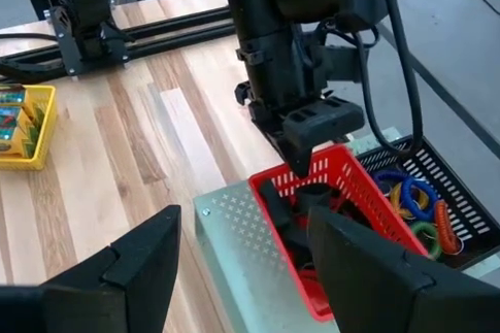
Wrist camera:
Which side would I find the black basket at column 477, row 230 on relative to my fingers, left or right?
Right.
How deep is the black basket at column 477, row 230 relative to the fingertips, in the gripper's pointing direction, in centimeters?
23.5 cm.
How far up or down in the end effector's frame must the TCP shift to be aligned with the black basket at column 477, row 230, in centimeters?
15.2 cm down.
